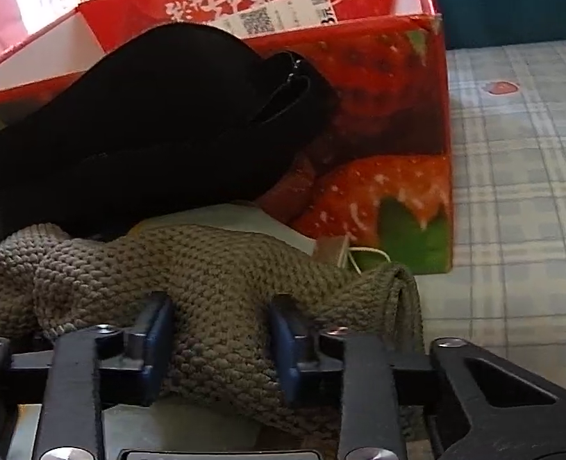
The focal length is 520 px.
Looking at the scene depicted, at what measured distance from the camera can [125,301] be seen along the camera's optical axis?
5.58 inches

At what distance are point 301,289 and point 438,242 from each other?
113mm

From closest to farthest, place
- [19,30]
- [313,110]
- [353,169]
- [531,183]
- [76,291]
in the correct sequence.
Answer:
1. [76,291]
2. [313,110]
3. [353,169]
4. [531,183]
5. [19,30]

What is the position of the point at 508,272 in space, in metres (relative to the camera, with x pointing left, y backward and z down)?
(-0.112, -0.239, 0.022)

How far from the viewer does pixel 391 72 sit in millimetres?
188

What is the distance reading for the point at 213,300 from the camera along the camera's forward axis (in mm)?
138

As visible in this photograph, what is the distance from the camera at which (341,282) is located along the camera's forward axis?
152 mm

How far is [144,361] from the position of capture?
95 millimetres

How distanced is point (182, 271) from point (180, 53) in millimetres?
85

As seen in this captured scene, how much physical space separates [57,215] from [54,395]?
0.154 m

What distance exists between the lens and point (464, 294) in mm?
237

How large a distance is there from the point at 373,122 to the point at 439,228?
6.3 cm

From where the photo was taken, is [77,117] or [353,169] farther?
[353,169]

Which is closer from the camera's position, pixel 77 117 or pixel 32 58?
pixel 77 117

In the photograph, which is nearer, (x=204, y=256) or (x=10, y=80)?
(x=204, y=256)

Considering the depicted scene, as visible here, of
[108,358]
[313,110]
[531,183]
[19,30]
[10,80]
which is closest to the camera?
[108,358]

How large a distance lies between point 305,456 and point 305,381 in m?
0.032

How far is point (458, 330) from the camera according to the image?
22.2 cm

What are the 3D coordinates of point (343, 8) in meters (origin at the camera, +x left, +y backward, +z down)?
(-0.051, -0.383, -0.173)

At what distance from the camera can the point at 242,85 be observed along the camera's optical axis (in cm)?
18.5

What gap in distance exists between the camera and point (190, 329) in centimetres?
13.3

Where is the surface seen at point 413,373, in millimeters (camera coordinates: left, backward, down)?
(-24, -89, 26)

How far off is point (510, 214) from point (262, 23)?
25.5 centimetres
